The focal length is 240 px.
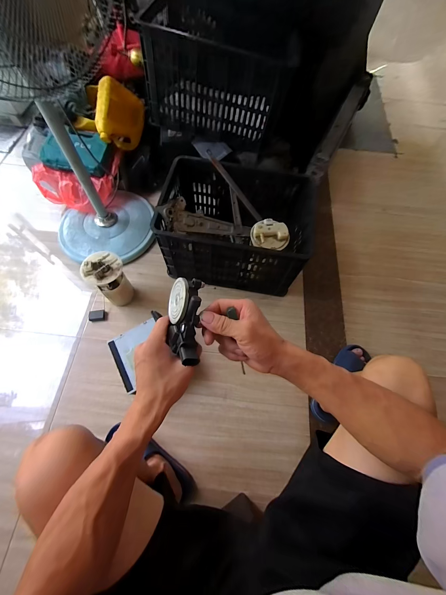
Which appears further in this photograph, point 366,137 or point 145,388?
point 366,137

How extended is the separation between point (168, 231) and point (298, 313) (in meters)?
0.557

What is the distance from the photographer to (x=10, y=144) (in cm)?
117.5

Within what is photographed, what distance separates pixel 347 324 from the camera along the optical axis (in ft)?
3.041

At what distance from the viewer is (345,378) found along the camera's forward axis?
31.0cm

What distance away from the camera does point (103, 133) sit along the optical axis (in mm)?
933

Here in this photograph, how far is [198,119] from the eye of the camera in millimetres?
860

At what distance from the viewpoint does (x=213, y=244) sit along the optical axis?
2.321ft

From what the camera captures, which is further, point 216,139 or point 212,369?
point 216,139

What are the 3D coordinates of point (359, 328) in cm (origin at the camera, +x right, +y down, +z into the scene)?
(51.6, 11.9, 90.6)

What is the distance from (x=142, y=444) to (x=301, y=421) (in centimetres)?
61.3

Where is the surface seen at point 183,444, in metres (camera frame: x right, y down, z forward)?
(-0.116, 0.439, 0.716)

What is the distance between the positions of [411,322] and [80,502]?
1.130 metres

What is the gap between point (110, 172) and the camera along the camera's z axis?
942 mm

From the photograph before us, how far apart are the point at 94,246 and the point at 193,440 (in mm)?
786

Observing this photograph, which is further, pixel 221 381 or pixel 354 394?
pixel 221 381

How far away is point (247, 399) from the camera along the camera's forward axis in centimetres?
78.3

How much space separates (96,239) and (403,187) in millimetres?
1621

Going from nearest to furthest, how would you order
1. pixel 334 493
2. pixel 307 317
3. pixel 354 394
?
pixel 354 394
pixel 334 493
pixel 307 317

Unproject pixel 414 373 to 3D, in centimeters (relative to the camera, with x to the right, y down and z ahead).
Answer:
(28.2, 11.2, 35.3)

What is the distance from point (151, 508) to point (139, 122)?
128.5 centimetres

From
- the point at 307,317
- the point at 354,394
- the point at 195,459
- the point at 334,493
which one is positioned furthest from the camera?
the point at 307,317

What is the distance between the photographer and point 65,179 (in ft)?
3.060
